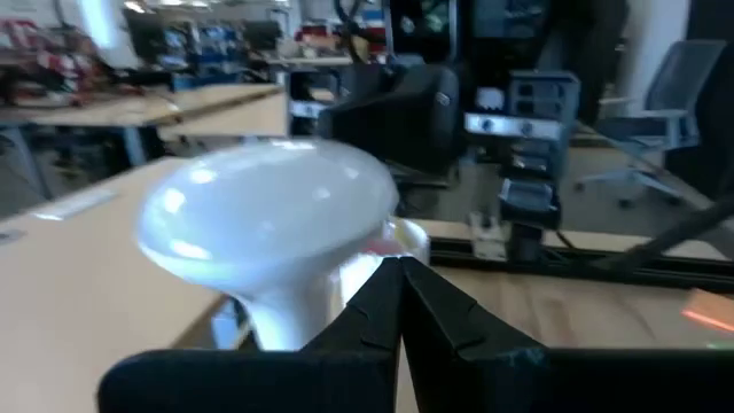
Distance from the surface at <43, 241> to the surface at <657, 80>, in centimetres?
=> It comes to 361.0 cm.
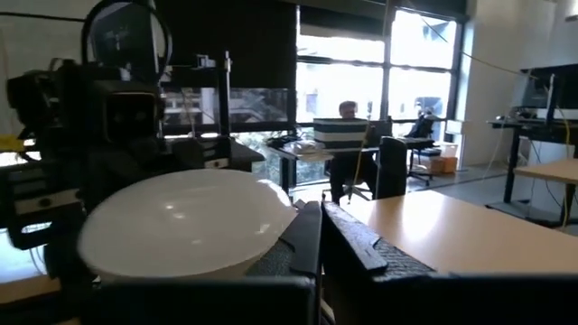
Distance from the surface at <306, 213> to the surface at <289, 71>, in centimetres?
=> It comes to 342.3 cm.
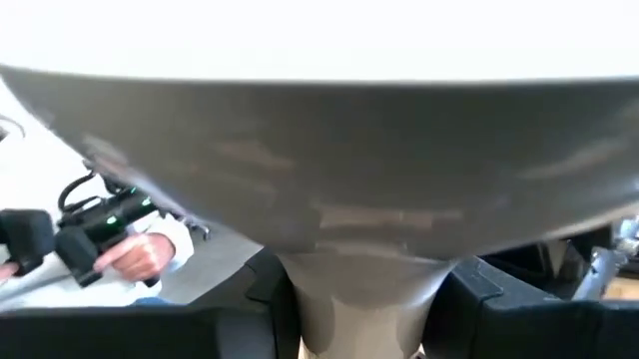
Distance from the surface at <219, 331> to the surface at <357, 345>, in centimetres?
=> It comes to 4.7 cm.
